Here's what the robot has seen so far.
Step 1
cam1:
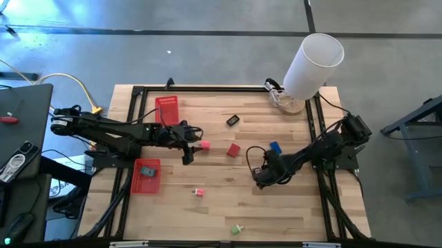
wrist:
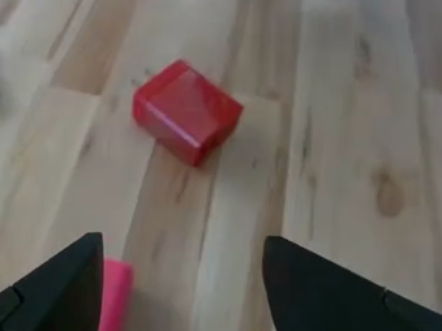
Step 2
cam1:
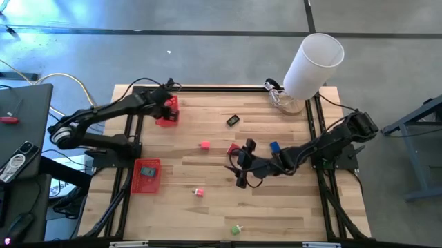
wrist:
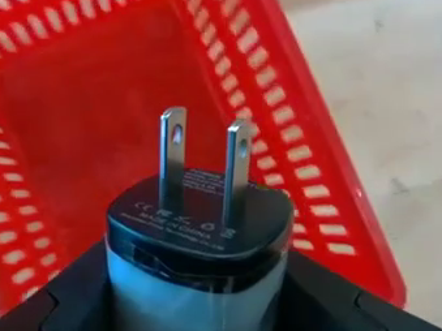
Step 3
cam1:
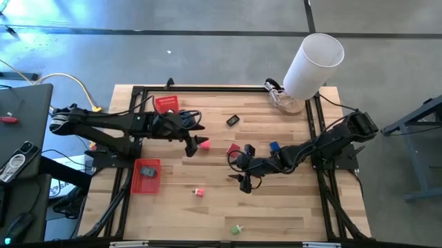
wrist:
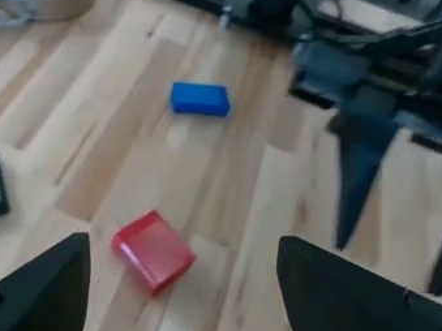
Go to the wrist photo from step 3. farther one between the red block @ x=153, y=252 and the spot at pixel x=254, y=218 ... The spot at pixel x=254, y=218.
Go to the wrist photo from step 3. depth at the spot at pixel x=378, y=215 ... 0.473 m.
